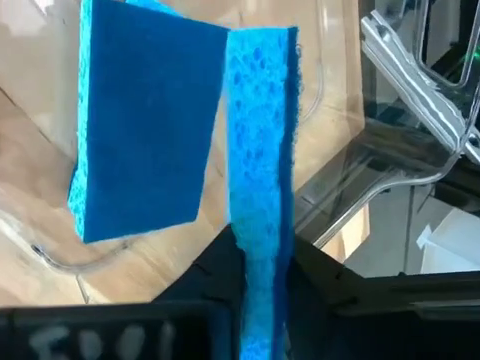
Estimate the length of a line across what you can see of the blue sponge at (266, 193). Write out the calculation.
Real span ≈ 1.6 cm
Endpoints: (228, 193), (293, 193)
Apparent span = 293 − 228 = 65 px
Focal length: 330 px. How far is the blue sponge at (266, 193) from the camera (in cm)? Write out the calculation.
Distance = focal length × real span / apparent span = 330 × 1.6 / 65 = 8.1 cm
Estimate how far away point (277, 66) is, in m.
0.071
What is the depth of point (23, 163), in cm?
15.8
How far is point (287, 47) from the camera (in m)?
0.069
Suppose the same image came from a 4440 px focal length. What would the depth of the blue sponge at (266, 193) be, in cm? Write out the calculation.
Distance = focal length × real span / apparent span = 4440 × 1.6 / 65 = 109.3 cm
